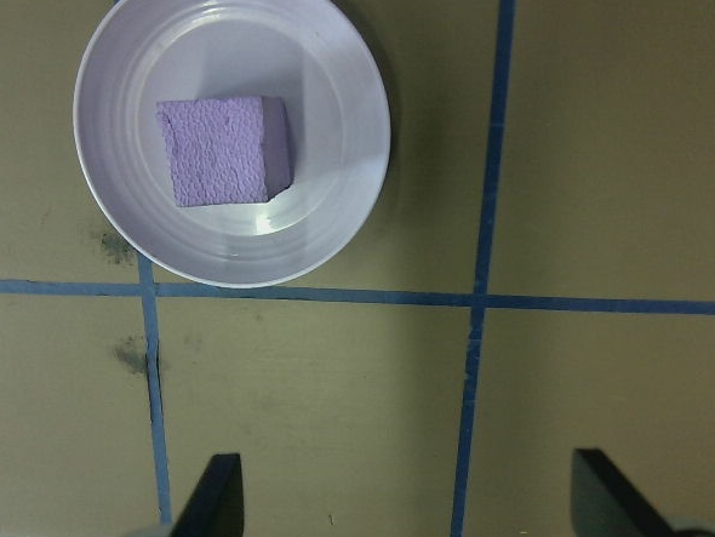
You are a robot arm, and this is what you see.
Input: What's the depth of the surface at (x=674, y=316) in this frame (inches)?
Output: Approximately 15.6 in.
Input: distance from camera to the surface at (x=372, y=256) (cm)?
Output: Looks like 39.5 cm.
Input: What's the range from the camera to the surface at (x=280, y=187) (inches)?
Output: Close to 13.7 in.
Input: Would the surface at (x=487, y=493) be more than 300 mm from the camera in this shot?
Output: Yes.
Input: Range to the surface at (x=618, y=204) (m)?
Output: 0.376 m from the camera.
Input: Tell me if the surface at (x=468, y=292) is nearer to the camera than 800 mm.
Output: Yes.
